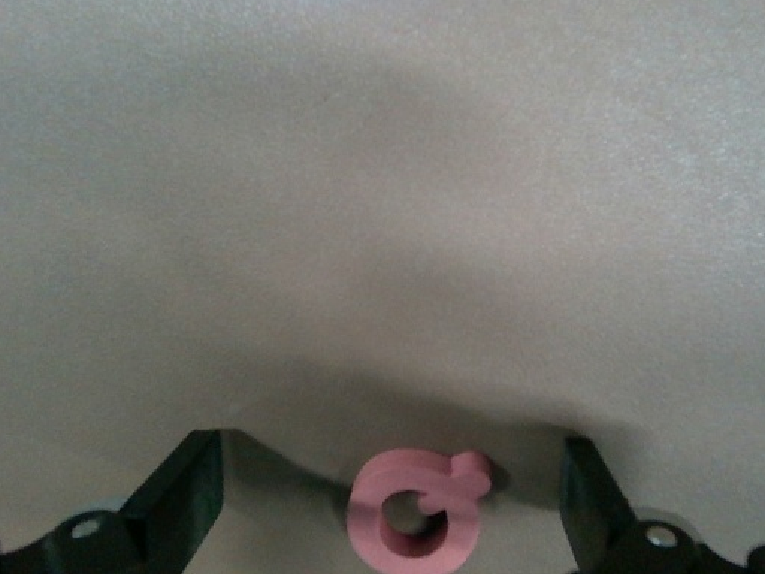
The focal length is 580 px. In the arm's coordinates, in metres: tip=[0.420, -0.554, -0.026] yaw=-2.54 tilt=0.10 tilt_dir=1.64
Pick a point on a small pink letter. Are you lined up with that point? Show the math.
Small pink letter: at (413, 516)
Where the gripper would land: (392, 464)
Gap right in the picture ≈ 0.006 m
Gap up in the picture ≈ -0.005 m
Picture right, in the arm's axes = (cos(yaw), sin(yaw)) = (cos(-2.54), sin(-2.54)) = (-0.824, -0.566)
Picture up, in the arm's axes = (-sin(yaw), cos(yaw)) = (0.566, -0.824)
Move = gap right × picture right + gap up × picture up = 0.006 × (-0.824, -0.566) + (-0.005) × (0.566, -0.824) = (-0.008, 0.001) m
Target = tip + move = (0.420, -0.554) + (-0.008, 0.001) = (0.412, -0.553) m
Distance to move = √((-0.008)² + 0.001²) = 0.008 m
Lined up (within 0.02 m)? 0.008 < 0.02, so yes
